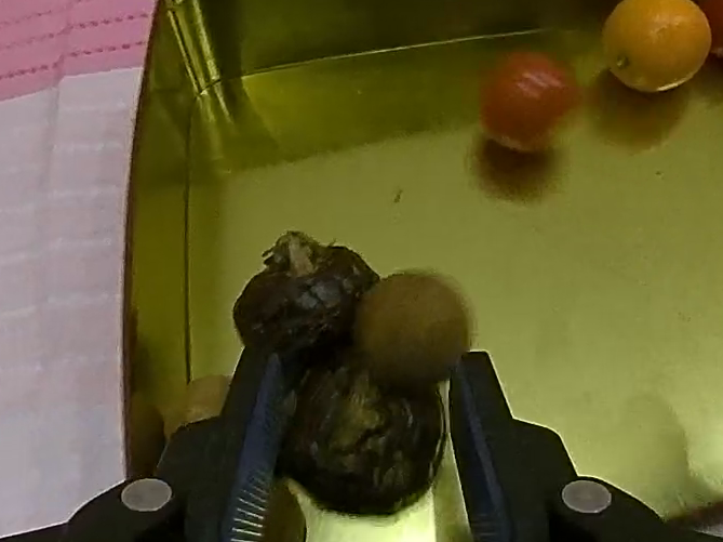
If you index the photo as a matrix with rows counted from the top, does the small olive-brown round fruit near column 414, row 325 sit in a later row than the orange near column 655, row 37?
yes
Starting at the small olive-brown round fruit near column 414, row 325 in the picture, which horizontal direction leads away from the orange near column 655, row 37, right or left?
left
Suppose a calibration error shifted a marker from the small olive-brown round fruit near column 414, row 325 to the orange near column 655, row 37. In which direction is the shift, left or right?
right
